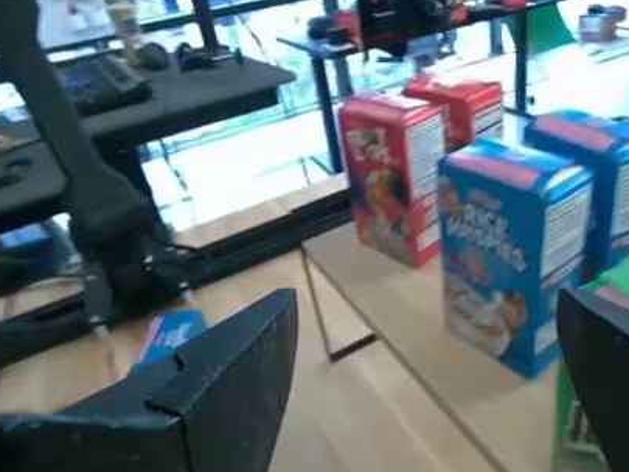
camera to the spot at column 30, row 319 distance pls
69.4 cm

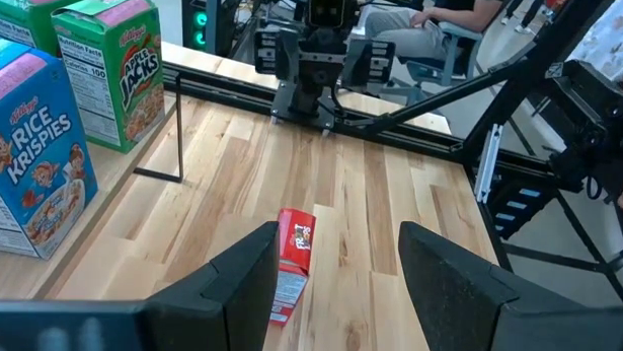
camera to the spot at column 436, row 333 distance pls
8.1 cm

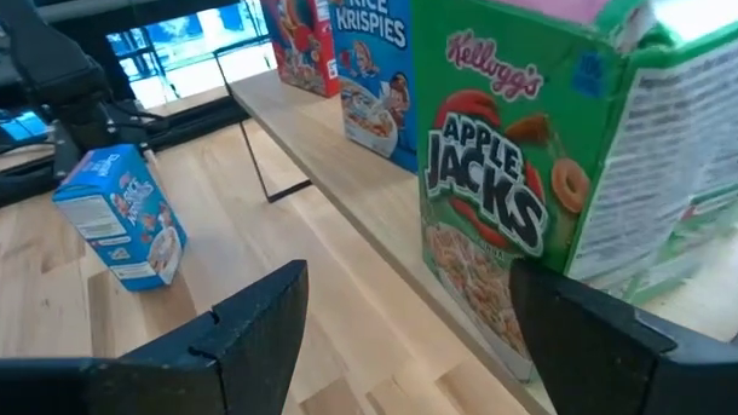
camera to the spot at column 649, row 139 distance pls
7.6 cm

